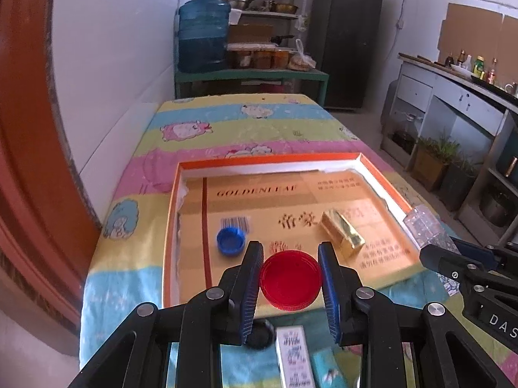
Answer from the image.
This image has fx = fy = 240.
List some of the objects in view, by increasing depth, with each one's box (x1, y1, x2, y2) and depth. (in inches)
- black round lid: [245, 319, 275, 350]; 6.5 in
- blue bottle cap: [217, 227, 246, 257]; 9.3 in
- gold box: [320, 209, 365, 259]; 10.1 in
- potted plant: [439, 155, 481, 211]; 41.8 in
- potted plant: [412, 135, 459, 192]; 48.2 in

